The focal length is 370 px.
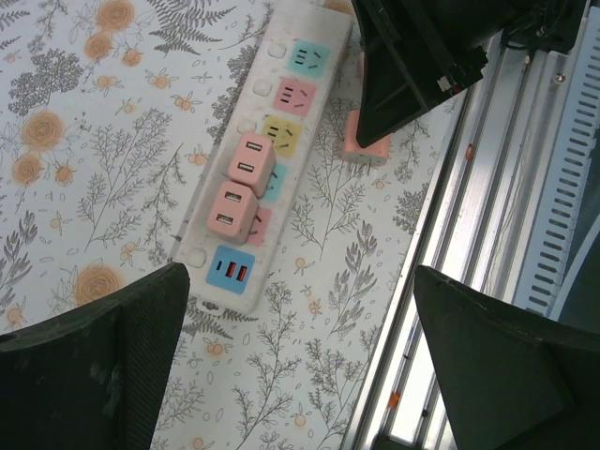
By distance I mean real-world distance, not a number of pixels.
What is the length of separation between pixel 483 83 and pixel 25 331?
42.6cm

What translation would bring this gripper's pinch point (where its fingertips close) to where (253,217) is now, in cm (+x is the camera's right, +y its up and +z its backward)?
(-3.6, 2.5, -15.3)

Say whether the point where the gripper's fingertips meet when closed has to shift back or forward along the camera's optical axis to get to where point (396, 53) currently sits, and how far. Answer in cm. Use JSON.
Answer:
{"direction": "forward", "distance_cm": 9.9}

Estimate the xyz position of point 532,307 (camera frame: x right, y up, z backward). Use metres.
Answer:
(0.217, -0.075, -0.333)

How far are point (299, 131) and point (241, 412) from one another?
253 mm

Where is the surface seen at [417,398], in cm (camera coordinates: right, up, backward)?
(10.6, -15.2, -31.9)

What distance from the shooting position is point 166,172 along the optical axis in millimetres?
358

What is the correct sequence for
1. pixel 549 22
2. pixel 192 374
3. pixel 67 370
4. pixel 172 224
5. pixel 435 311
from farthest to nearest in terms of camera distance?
pixel 549 22 > pixel 172 224 > pixel 192 374 > pixel 435 311 > pixel 67 370

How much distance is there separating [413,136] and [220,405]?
309 millimetres

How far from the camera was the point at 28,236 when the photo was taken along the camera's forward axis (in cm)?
34.6

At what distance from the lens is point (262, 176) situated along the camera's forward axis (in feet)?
0.94

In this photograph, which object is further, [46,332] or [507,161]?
[507,161]

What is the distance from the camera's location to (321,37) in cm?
35.2

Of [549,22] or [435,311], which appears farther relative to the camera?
[549,22]

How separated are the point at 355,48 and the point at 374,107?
12.7 cm

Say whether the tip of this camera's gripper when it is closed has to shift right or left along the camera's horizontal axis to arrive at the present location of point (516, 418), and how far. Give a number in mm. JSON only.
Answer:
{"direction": "right", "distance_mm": 45}

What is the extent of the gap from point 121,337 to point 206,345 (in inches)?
9.68

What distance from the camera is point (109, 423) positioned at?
0.297ft

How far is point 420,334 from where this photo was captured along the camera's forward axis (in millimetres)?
330

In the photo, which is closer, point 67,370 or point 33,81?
point 67,370

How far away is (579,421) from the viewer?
0.200 ft

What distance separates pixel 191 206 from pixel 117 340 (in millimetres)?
267

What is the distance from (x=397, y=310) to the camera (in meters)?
0.33

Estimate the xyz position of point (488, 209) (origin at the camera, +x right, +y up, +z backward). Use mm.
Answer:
(185, 16, -351)

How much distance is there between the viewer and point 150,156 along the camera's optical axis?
361 millimetres

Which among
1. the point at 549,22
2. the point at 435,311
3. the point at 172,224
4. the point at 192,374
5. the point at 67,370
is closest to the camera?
the point at 67,370

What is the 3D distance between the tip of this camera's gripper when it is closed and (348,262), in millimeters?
198
